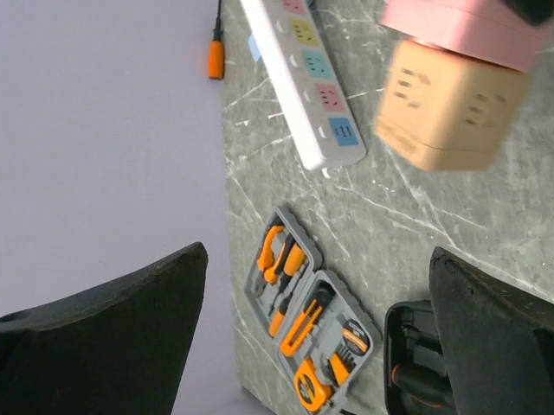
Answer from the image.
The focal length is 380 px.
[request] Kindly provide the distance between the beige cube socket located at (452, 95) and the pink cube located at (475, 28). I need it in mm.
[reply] 30 millimeters.
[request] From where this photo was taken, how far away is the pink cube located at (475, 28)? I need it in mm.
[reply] 158 millimeters.
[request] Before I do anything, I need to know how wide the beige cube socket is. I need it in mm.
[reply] 71 millimeters.
